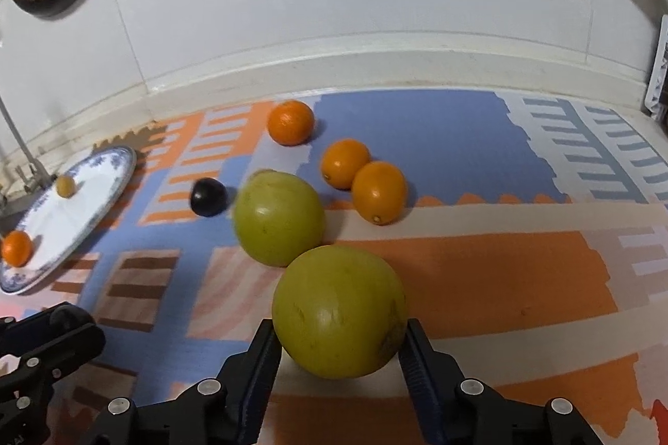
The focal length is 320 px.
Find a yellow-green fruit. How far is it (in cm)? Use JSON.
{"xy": [339, 303], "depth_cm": 8.9}
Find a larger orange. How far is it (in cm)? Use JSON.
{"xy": [290, 124], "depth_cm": 23.9}
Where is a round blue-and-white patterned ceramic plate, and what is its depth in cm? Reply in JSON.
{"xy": [92, 201], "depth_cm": 25.0}
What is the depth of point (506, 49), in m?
0.28
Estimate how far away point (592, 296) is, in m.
0.13
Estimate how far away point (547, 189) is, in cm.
18.9
